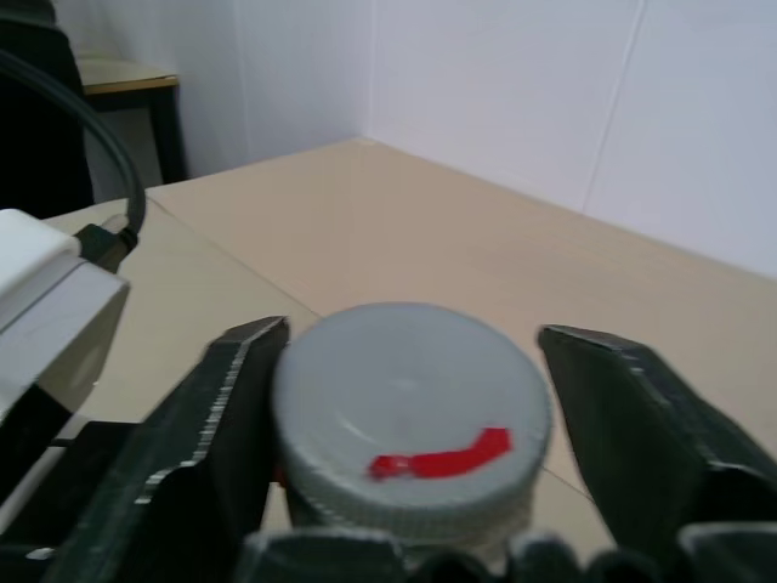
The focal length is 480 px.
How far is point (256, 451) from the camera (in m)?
0.071
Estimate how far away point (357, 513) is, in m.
0.062
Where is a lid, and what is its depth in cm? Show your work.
Location: (412, 414)
Edge pixels: (273, 392), (545, 457)
Apparent size = √((545 - 273)² + (457 - 392)²) = 280 px
Actual size ≈ 4.2 cm
Depth = focal length × actual size / apparent size = 480 × 4.2 / 280 = 7.2 cm
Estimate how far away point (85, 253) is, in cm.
11.0
